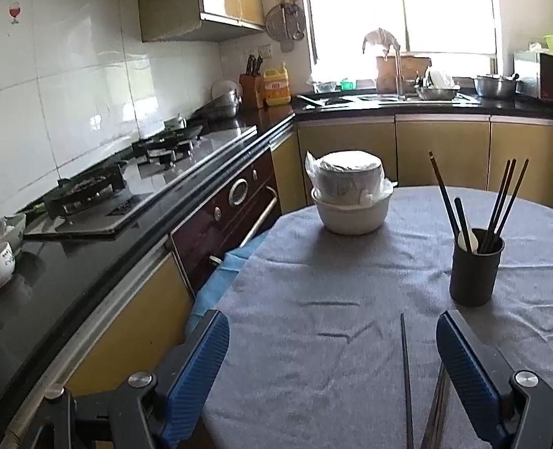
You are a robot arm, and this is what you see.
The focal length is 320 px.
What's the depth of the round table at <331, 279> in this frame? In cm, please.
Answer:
56.7
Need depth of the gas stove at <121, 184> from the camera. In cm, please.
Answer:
66.0
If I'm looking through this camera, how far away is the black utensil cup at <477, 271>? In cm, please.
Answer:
39.6
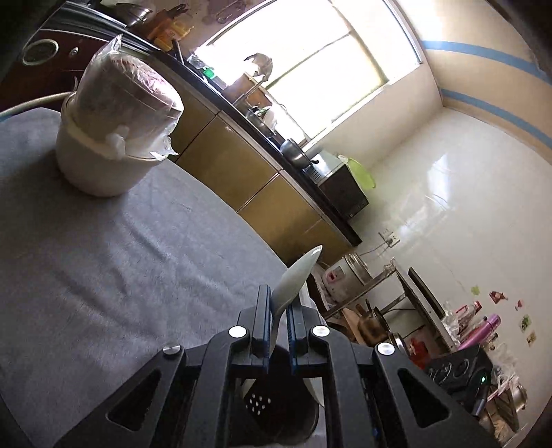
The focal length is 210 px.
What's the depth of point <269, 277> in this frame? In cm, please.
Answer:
44.5
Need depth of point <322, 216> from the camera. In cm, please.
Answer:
126.6
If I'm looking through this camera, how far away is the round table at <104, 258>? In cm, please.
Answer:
16.6
